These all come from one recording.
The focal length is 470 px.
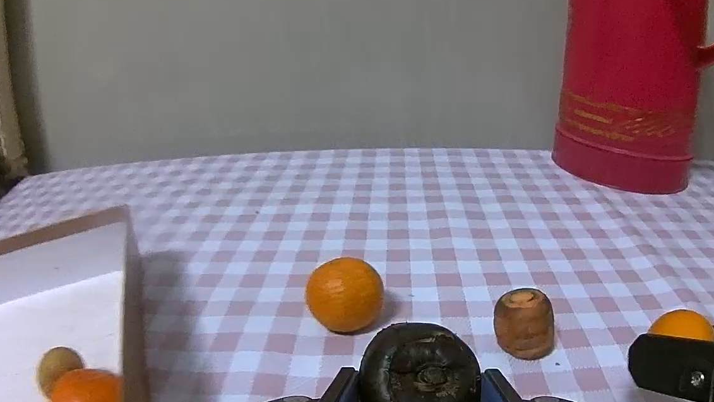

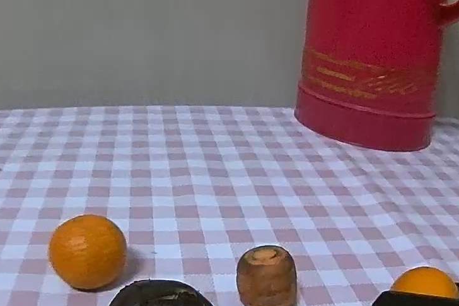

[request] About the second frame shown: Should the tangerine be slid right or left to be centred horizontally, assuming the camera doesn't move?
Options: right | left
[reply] left
